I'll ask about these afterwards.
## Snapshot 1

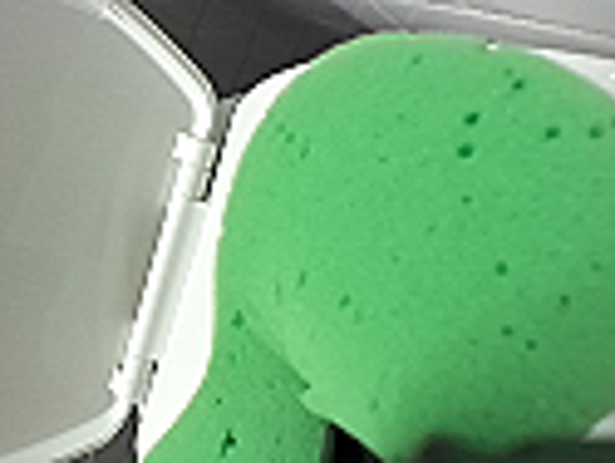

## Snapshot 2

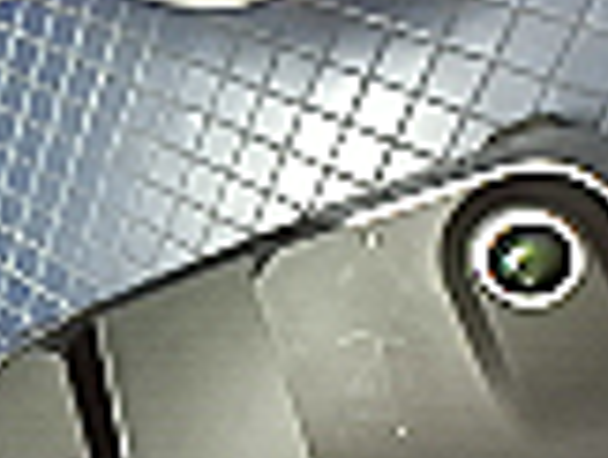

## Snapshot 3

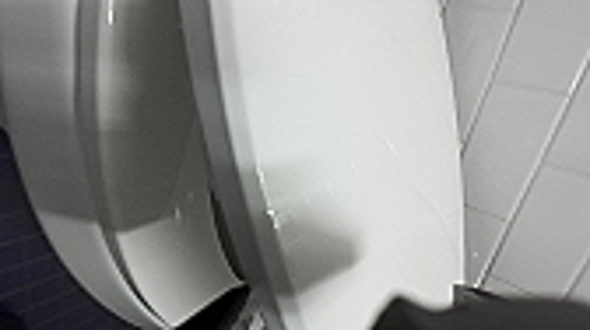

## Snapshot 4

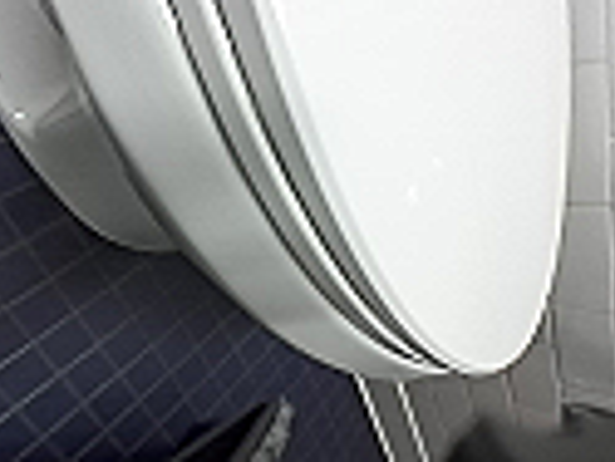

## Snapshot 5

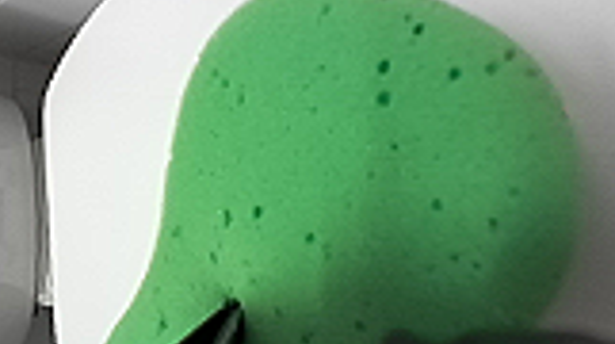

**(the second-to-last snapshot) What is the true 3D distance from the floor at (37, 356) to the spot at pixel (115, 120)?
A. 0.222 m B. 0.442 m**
B

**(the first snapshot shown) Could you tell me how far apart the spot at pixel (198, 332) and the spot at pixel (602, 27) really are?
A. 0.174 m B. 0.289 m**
B

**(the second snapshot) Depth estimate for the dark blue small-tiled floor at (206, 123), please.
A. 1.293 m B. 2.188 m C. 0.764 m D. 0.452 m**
C

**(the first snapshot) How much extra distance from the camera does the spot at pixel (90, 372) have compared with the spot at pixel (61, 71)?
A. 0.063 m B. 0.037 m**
A

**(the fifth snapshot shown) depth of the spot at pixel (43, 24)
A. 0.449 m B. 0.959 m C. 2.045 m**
A

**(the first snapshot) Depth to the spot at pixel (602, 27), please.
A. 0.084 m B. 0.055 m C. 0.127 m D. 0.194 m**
D

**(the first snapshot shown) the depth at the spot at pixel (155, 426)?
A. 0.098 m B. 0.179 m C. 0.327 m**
C

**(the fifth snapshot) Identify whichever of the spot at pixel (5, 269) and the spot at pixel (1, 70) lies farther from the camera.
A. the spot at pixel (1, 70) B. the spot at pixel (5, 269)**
A

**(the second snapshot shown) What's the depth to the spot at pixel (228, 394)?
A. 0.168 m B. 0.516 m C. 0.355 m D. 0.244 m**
B

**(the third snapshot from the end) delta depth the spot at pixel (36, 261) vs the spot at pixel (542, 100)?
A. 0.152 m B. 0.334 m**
A

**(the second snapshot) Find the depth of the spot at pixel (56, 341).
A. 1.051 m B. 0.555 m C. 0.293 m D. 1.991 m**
B

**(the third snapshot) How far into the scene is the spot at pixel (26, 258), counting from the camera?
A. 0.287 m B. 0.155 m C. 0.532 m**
C

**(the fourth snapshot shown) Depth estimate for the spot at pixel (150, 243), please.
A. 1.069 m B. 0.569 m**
B

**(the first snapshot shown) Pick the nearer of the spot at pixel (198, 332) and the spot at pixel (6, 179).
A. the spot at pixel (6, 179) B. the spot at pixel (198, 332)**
A

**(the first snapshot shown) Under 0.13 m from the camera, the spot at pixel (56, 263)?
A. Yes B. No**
B

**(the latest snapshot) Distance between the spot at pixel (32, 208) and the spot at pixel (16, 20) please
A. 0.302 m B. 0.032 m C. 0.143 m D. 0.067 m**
A

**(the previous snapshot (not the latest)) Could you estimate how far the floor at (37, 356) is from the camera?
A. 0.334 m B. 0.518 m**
B

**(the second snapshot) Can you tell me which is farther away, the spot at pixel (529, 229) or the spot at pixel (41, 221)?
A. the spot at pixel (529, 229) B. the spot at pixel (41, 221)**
B

